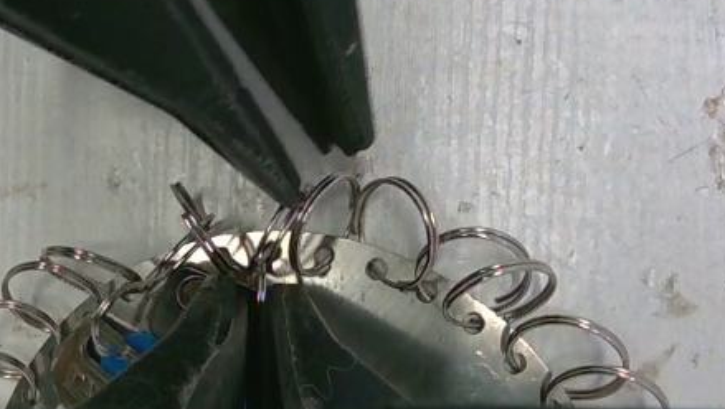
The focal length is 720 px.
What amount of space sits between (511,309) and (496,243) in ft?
0.046

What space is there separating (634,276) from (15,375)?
0.139m

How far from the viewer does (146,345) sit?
15.4 centimetres

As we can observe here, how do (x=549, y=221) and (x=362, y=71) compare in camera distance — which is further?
(x=549, y=221)

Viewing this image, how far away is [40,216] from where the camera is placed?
0.161 metres

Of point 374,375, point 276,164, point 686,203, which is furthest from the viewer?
point 686,203

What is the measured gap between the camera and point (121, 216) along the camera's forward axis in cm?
16.0

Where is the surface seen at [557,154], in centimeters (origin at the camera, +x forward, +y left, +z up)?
(15.6, -4.0, 1.0)

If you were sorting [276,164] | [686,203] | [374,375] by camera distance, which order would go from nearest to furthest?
[374,375]
[276,164]
[686,203]

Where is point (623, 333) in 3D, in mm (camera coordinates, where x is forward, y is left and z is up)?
(154, -53, -27)

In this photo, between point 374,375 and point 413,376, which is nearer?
point 374,375

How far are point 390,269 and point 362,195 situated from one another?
0.017 meters

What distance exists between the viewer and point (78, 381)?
15.6 centimetres

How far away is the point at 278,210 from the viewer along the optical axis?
0.157 m

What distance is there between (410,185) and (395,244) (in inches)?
0.52

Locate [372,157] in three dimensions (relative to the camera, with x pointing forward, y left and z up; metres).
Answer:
(0.158, -0.002, 0.010)

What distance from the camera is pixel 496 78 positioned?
0.517ft

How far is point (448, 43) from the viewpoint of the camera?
0.519 feet

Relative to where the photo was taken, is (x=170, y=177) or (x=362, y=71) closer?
(x=362, y=71)

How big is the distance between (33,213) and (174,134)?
39 millimetres

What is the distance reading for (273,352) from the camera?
0.105m

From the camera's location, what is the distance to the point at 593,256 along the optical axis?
6.10 inches
